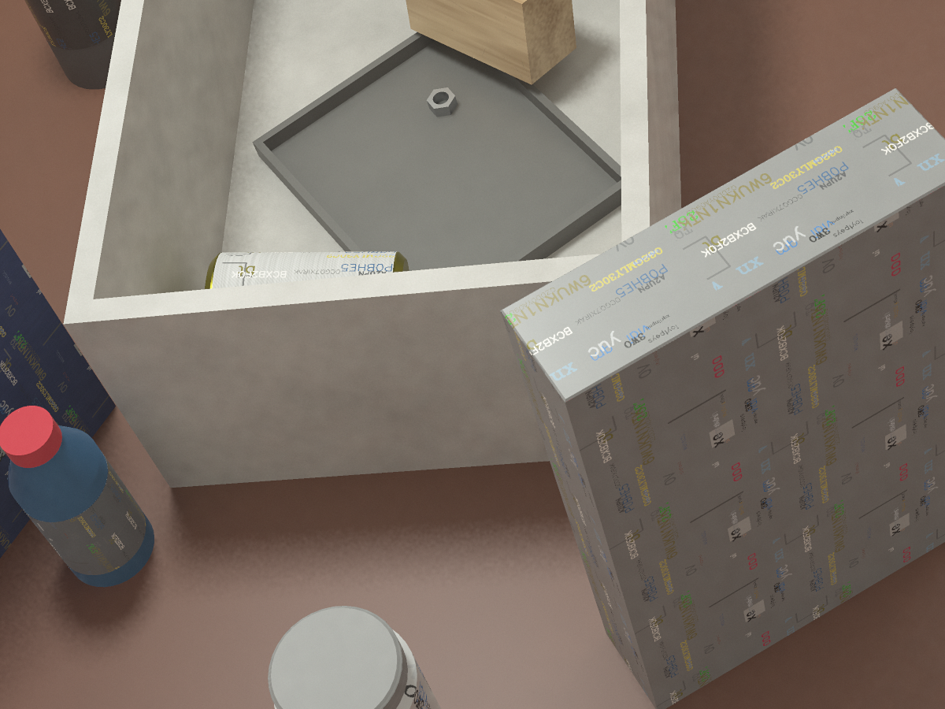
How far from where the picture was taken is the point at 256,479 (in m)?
1.135

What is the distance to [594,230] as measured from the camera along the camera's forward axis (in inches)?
46.65

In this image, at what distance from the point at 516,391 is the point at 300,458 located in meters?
0.142

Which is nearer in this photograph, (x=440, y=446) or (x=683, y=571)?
(x=683, y=571)

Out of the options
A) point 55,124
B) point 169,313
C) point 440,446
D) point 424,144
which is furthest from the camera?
point 55,124

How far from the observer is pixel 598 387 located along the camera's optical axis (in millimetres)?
769

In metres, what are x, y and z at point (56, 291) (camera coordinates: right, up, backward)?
(-0.262, 0.039, -1.246)

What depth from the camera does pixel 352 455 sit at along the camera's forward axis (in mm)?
1109

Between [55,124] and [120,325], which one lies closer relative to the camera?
[120,325]

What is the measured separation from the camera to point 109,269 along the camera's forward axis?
3.410 ft

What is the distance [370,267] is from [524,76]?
0.645 feet

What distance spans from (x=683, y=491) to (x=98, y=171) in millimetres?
388

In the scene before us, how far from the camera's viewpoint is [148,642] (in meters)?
1.093

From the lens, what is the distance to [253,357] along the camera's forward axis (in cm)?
102.8

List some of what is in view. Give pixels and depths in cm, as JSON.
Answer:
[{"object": "nut", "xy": [440, 97], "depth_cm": 125.9}, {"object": "bottle", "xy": [75, 498], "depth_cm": 104.5}]

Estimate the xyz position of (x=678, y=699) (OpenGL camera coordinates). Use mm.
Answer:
(105, -176, -1010)

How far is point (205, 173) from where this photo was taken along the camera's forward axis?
121.5 centimetres

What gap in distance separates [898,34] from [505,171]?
0.258 meters
